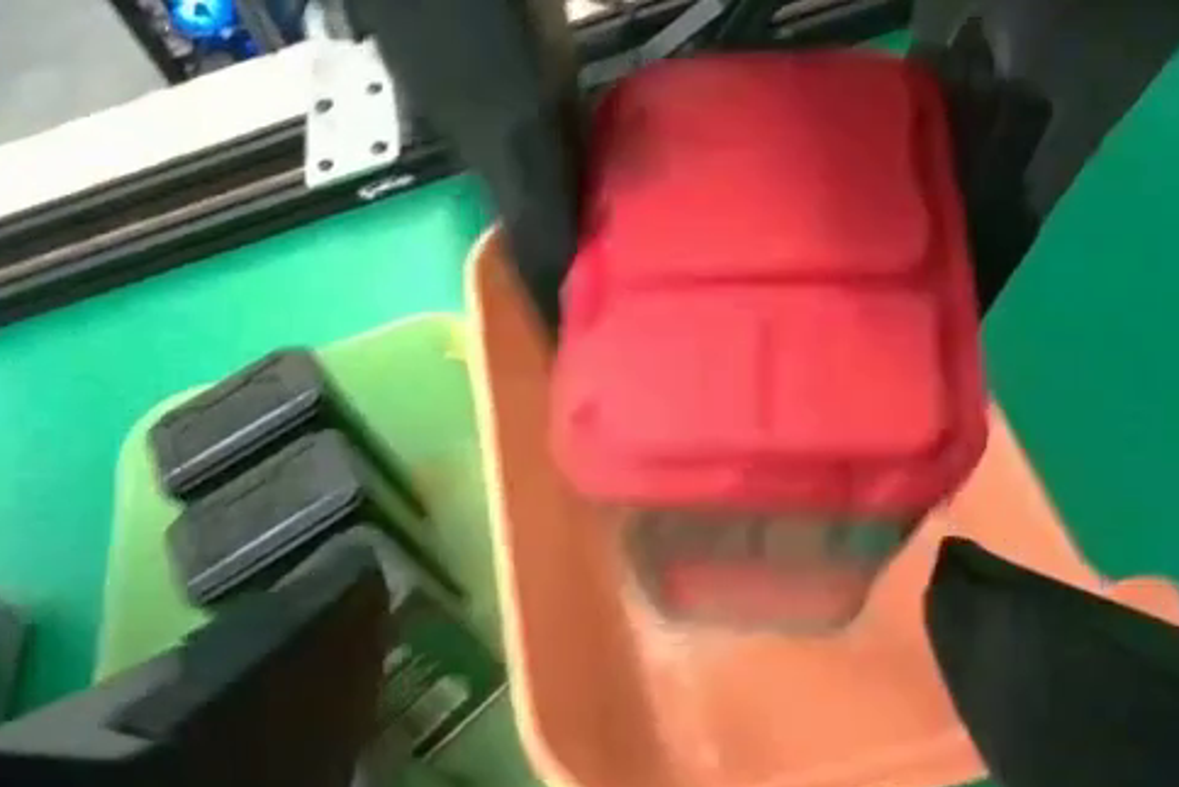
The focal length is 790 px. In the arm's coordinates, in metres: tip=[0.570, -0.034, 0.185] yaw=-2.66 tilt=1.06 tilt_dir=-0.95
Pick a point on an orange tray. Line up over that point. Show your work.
Orange tray: at (705, 732)
Going straight down, the gripper lands at: (657, 584)
Gap right in the image ≈ -0.012 m, ignoring height (the point only appears right of the landing spot because of the viewpoint)
Gap up in the image ≈ 0.032 m, ignoring height (the point only appears below the landing spot because of the viewpoint)
Image right, in the arm's axes = (cos(yaw), sin(yaw)) = (cos(-2.66), sin(-2.66)) = (-0.886, -0.463)
Image up, in the arm's axes = (-sin(yaw), cos(yaw)) = (0.463, -0.886)
Move = gap right × image right + gap up × image up = -0.012 × (-0.886, -0.463) + 0.032 × (0.463, -0.886) = (0.025, -0.023) m
Goal = tip + move = (0.570, -0.034) + (0.025, -0.023) = (0.595, -0.057) m
Distance to move = √(0.025² + (-0.023)²) = 0.034 m
Lined up already (within 0.02 m)? 0.034 ≥ 0.02, so no
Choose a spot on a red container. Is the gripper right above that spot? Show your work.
Red container: at (768, 422)
Going straight down, the gripper lands at: (657, 584)
Gap right in the image ≈ 0.017 m
Gap up in the image ≈ 0.001 m
Image right, in the arm's axes = (cos(yaw), sin(yaw)) = (cos(-2.66), sin(-2.66)) = (-0.886, -0.463)
Image up, in the arm's axes = (-sin(yaw), cos(yaw)) = (0.463, -0.886)
Move = gap right × image right + gap up × image up = 0.017 × (-0.886, -0.463) + 0.001 × (0.463, -0.886) = (-0.015, -0.009) m
Goal = tip + move = (0.570, -0.034) + (-0.015, -0.009) = (0.555, -0.043) m
Distance to move = √((-0.015)² + (-0.009)²) = 0.017 m
Lined up (within 0.02 m)? 0.017 < 0.02, so yes
